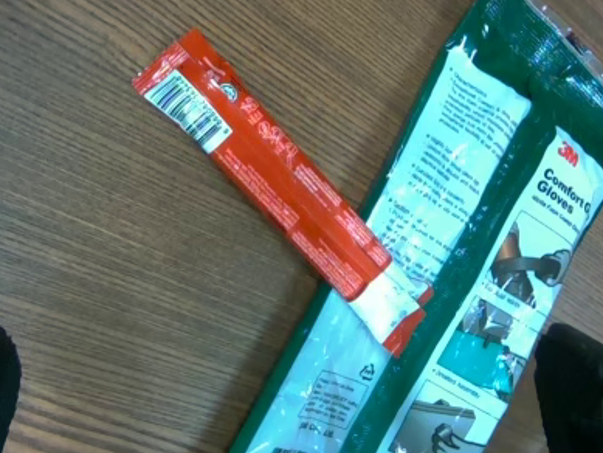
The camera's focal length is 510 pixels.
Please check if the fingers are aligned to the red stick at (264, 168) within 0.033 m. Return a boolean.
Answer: true
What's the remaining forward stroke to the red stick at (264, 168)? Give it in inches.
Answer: 4.3
